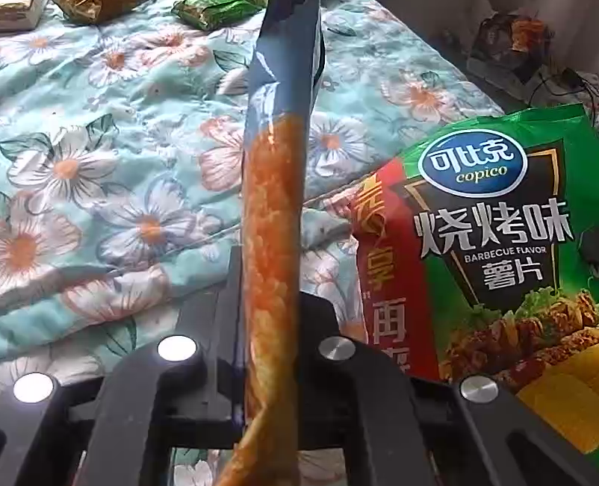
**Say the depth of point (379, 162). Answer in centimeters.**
approximately 29.9 centimeters

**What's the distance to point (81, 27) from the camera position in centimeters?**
approximately 33.1 centimeters

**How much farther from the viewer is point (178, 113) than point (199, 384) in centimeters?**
approximately 22.1 centimeters

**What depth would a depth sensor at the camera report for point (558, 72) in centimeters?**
approximately 129.2 centimeters

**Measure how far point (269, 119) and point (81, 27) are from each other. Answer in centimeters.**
approximately 34.2 centimeters

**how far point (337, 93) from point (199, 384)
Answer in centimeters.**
approximately 29.4 centimeters

